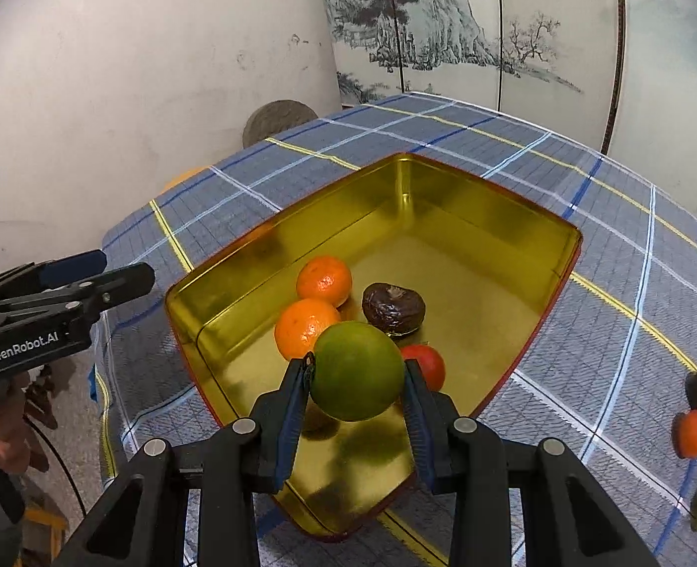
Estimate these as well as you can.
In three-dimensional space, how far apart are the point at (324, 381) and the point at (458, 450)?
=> 0.051 meters
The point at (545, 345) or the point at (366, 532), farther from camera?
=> The point at (545, 345)
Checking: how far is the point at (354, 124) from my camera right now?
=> 0.459 meters
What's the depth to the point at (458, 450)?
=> 0.068 meters
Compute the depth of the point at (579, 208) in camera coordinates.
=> 0.254 meters
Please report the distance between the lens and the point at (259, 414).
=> 0.082 meters
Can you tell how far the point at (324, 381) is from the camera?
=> 0.101 meters
